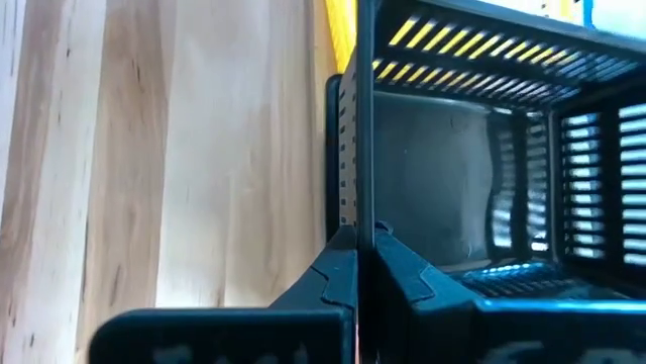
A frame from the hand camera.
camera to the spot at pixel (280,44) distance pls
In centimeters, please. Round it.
The estimated depth of the spot at pixel (280,44) from the camera is 25 centimeters.
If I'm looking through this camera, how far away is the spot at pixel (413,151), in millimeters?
The spot at pixel (413,151) lies at roughly 211 millimeters from the camera.
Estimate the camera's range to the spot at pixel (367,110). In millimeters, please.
The range from the camera to the spot at pixel (367,110) is 101 millimeters.
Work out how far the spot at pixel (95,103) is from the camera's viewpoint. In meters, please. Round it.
The distance from the camera to the spot at pixel (95,103) is 0.21 meters.
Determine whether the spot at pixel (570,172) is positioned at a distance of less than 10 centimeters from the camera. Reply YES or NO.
NO.
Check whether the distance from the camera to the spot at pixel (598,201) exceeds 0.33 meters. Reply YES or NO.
NO.
